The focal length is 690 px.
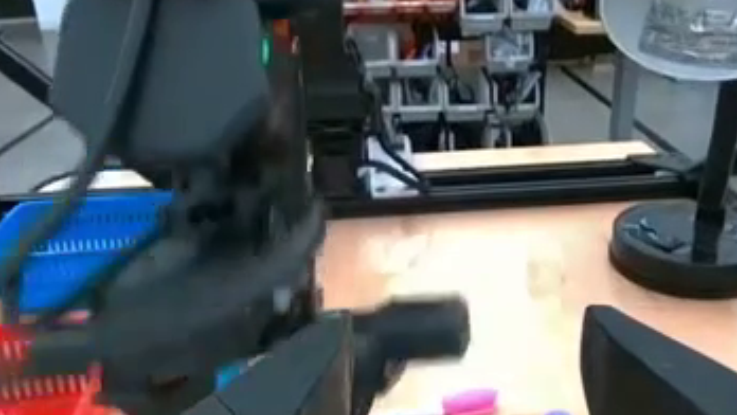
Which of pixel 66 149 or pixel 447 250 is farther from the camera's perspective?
pixel 66 149

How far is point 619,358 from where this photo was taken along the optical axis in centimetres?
8.8

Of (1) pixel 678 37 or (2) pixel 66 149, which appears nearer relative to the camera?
(1) pixel 678 37

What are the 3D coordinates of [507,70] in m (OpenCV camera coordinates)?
(0.456, -0.446, 2.220)

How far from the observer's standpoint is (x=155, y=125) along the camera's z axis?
0.201 m

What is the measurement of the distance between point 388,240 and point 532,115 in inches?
69.53

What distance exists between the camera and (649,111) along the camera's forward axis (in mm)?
3613

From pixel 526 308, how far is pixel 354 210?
227 millimetres

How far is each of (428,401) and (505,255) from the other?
210mm

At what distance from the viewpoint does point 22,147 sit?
11.223 feet

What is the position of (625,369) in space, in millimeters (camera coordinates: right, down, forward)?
(33, 21, 87)

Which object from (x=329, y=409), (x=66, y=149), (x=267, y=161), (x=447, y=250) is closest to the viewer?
(x=329, y=409)

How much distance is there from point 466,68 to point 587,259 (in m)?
1.762

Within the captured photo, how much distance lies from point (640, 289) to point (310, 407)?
51.1cm

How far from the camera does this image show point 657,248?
53.4 centimetres

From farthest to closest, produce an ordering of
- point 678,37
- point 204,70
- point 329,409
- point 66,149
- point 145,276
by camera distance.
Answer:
point 66,149
point 678,37
point 145,276
point 204,70
point 329,409

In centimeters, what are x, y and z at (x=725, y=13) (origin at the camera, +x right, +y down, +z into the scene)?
(23.7, -12.9, 44.3)

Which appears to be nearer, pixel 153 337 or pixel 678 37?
pixel 153 337

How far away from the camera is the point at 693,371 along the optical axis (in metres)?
0.078

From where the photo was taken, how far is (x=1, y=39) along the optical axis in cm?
62.1

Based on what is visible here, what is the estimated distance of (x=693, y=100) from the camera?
12.227ft

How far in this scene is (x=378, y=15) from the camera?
2.207 metres
